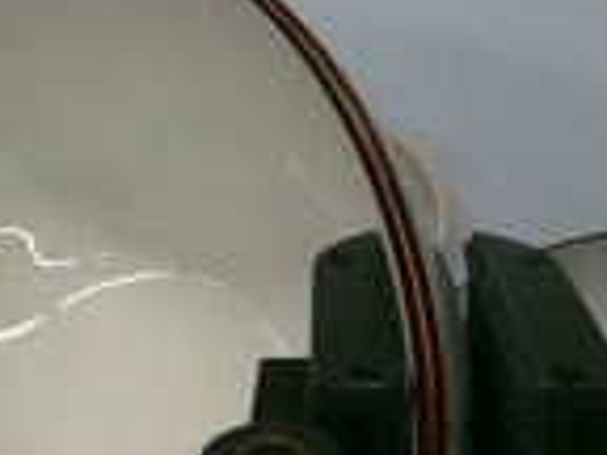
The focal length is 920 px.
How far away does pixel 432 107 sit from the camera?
26.8 centimetres

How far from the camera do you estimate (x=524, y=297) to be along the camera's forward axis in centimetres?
8.8

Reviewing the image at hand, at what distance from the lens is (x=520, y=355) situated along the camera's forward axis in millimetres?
79

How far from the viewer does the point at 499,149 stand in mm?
256

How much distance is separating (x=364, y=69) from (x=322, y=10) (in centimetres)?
2.9

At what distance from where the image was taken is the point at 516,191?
249mm

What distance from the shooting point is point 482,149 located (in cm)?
25.8

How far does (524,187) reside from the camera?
0.249 meters

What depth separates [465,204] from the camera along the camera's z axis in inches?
9.86

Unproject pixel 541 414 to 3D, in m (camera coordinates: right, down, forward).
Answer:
(0.019, 0.015, 0.072)

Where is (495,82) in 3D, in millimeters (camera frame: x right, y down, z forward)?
(57, -43, 268)

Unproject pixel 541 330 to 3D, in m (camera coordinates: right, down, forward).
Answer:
(0.022, 0.009, 0.082)

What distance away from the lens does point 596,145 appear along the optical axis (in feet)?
0.821
